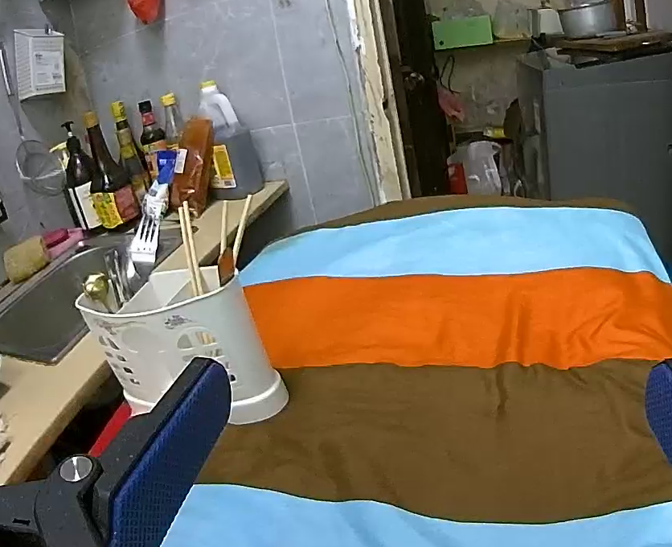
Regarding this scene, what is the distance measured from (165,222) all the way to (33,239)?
1.007ft

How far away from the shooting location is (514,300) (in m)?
0.487

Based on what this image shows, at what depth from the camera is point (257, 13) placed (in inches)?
35.95

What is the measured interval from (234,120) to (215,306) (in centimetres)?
68.4

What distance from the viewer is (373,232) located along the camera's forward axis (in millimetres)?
690

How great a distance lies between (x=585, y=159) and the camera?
1194 mm

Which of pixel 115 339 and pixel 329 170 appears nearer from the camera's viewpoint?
pixel 115 339

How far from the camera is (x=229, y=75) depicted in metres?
0.999

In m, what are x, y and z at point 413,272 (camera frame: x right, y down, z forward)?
(0.091, -0.001, 0.580)

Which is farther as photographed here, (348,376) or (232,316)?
(348,376)

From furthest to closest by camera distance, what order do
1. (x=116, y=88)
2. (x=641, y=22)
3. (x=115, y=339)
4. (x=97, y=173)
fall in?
1. (x=641, y=22)
2. (x=116, y=88)
3. (x=97, y=173)
4. (x=115, y=339)

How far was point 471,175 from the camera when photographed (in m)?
1.836

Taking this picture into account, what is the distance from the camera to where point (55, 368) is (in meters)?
0.578

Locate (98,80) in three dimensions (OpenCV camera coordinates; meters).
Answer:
(-0.635, -0.465, 1.098)

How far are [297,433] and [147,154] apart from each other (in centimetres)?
88.8

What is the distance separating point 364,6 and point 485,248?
1.903ft

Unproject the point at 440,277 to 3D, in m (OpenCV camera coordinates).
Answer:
(0.120, 0.005, 0.559)

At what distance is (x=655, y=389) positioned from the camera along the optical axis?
0.307 feet

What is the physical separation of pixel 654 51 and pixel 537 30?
0.846 m

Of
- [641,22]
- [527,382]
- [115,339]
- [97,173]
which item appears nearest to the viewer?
[527,382]

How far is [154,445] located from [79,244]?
1.100 m

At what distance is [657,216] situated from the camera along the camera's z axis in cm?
121.9

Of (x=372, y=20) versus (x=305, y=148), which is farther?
(x=305, y=148)
